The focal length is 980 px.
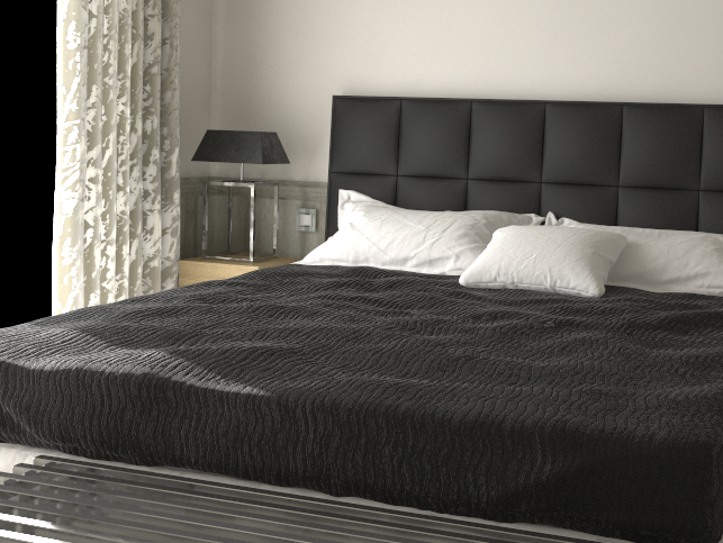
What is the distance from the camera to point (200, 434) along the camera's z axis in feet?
8.41

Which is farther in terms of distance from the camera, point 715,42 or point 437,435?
point 715,42

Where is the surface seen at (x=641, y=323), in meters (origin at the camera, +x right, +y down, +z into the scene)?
(0.96, 0.18, 3.31)

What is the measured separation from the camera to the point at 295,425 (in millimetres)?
2447

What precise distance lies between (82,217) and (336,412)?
271 centimetres

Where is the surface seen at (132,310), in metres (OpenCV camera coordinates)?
(-0.75, 0.13, 3.41)

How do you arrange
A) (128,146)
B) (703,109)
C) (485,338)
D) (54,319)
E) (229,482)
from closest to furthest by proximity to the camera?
(229,482) < (485,338) < (54,319) < (703,109) < (128,146)

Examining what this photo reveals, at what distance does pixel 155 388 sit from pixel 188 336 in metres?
0.50

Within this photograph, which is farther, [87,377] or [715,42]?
[715,42]

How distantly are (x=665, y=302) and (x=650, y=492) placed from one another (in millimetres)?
1802

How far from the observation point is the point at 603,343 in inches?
118

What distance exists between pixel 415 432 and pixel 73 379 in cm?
95

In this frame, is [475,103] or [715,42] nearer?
[715,42]

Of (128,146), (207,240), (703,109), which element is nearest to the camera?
(703,109)

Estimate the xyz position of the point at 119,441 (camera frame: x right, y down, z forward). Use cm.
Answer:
(-61, 43, 265)

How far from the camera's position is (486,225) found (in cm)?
473

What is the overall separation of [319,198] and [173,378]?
10.1 ft

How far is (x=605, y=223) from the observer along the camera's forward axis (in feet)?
15.7

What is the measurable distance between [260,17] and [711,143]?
104 inches

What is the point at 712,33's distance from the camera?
4607mm

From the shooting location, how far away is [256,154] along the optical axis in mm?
5207

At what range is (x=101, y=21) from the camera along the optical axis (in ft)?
15.5

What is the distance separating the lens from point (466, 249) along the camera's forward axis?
15.0 ft
